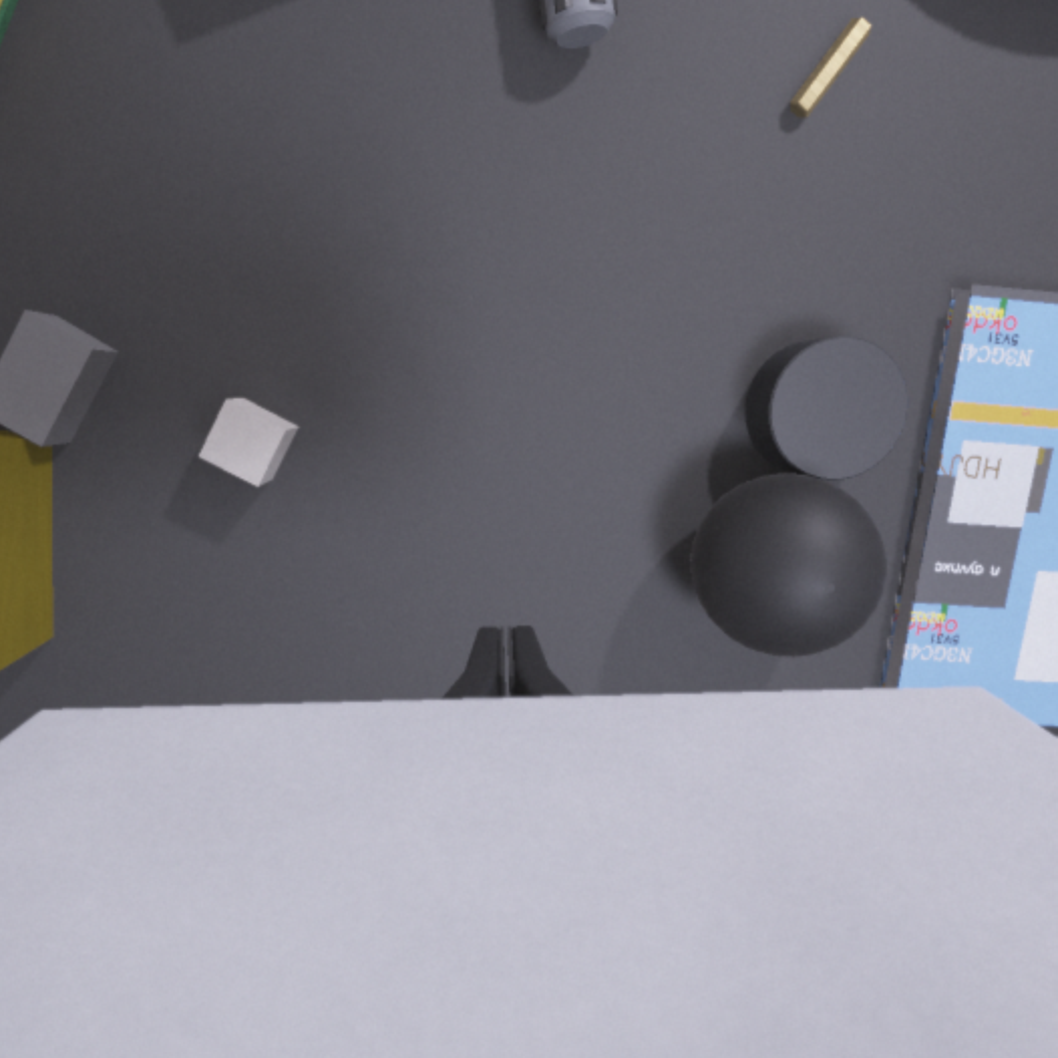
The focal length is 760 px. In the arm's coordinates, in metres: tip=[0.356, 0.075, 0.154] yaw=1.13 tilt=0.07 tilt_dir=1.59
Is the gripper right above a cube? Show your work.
Cube: at (248, 441)
Going straight down, the gripper lands at: (479, 537)
Error right in the picture ~ -0.081 m
Error up in the picture ~ 0.043 m
Picture right, in the arm's axes = (cos(yaw), sin(yaw)) = (cos(1.13), sin(1.13)) = (0.427, 0.904)
Picture up, in the arm's axes = (-sin(yaw), cos(yaw)) = (-0.904, 0.427)
Move = error right * picture right + error up * picture up = -0.081 * (0.427, 0.904) + 0.043 * (-0.904, 0.427) = (-0.073, -0.055) m
Goal = tip + move = (0.356, 0.075) + (-0.073, -0.055) = (0.283, 0.020) m
Length of the move = sqrt((-0.073)**2 + (-0.055)**2) = 0.091 m
Lined up (within 0.02 m)? 0.091 >= 0.02, so no
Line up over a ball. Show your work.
Ball: at (789, 564)
Going straight down, the gripper lands at: (479, 537)
Error right in the picture ~ 0.098 m
Error up in the picture ~ -0.001 m
Picture right, in the arm's axes = (cos(yaw), sin(yaw)) = (cos(1.13), sin(1.13)) = (0.427, 0.904)
Picture up, in the arm's axes = (-sin(yaw), cos(yaw)) = (-0.904, 0.427)
Move = error right * picture right + error up * picture up = 0.098 * (0.427, 0.904) + (-0.001) * (-0.904, 0.427) = (0.043, 0.088) m
Goal = tip + move = (0.356, 0.075) + (0.043, 0.088) = (0.399, 0.163) m
Length of the move = sqrt(0.043**2 + 0.088**2) = 0.098 m
Already lined up (within 0.02 m)? 0.098 >= 0.02, so no
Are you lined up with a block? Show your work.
Block: at (47, 379)
Going straight down, the gripper lands at: (479, 537)
Error right in the picture ~ -0.147 m
Error up in the picture ~ 0.066 m
Picture right, in the arm's axes = (cos(yaw), sin(yaw)) = (cos(1.13), sin(1.13)) = (0.427, 0.904)
Picture up, in the arm's axes = (-sin(yaw), cos(yaw)) = (-0.904, 0.427)
Move = error right * picture right + error up * picture up = -0.147 * (0.427, 0.904) + 0.066 * (-0.904, 0.427) = (-0.122, -0.105) m
Goal = tip + move = (0.356, 0.075) + (-0.122, -0.105) = (0.234, -0.030) m
Length of the move = sqrt((-0.122)**2 + (-0.105)**2) = 0.161 m
Lined up (within 0.02 m)? 0.161 >= 0.02, so no
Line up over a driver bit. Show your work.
Driver bit: at (829, 67)
Going straight down, the gripper lands at: (479, 537)
Error right in the picture ~ 0.131 m
Error up in the picture ~ 0.166 m
Picture right, in the arm's axes = (cos(yaw), sin(yaw)) = (cos(1.13), sin(1.13)) = (0.427, 0.904)
Picture up, in the arm's axes = (-sin(yaw), cos(yaw)) = (-0.904, 0.427)
Move = error right * picture right + error up * picture up = 0.131 * (0.427, 0.904) + 0.166 * (-0.904, 0.427) = (-0.094, 0.189) m
Goal = tip + move = (0.356, 0.075) + (-0.094, 0.189) = (0.262, 0.264) m
Length of the move = sqrt((-0.094)**2 + 0.189**2) = 0.211 m
Already lined up (within 0.02 m)? 0.211 >= 0.02, so no
